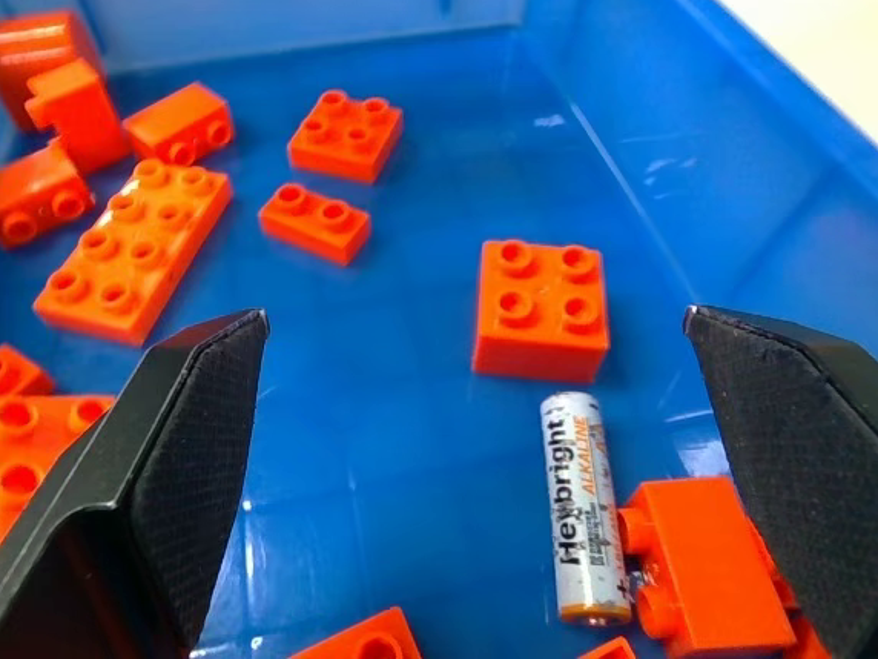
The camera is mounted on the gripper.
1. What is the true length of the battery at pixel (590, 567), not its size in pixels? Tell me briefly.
Taking its longest dimension, the battery at pixel (590, 567) measures about 52 mm.
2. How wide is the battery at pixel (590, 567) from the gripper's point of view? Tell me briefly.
A gripper closing on the battery at pixel (590, 567) needs an opening of about 14 mm.
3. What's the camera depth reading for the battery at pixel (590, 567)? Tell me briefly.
In camera coordinates, the battery at pixel (590, 567) has a depth of 127 mm.
